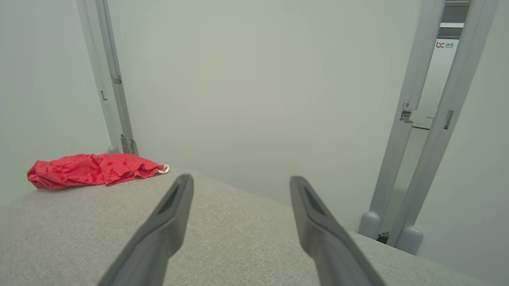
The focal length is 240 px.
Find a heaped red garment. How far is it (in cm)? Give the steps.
Position in the image: (81, 169)
Endpoints: (27, 175), (158, 164)
Size in pixels = √((158 - 27)² + (175 - 164)²) = 131 px
Real size ≈ 25.1 cm
Distance from the camera = focal length × real size / size in pixels = 240 × 25.1 / 131 = 46.0 cm
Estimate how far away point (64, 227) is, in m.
0.346
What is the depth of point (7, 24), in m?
0.643
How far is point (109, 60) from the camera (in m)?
0.917
